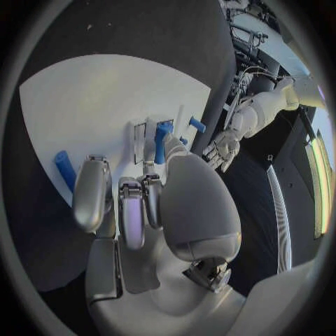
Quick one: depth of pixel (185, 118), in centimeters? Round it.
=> 21cm
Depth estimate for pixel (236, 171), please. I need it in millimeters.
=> 1390mm
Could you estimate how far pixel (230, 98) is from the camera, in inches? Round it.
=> 49in
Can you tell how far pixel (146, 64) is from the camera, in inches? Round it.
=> 3in
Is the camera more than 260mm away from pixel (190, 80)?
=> nope
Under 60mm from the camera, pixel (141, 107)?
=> nope
